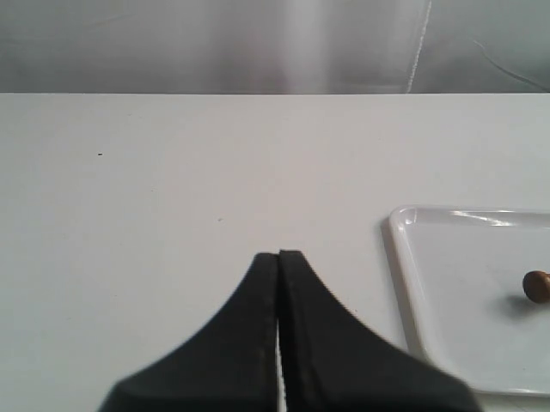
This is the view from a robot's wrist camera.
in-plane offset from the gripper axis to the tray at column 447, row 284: right: 142 millimetres, then down: 127 millimetres
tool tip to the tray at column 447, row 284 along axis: 200 millimetres
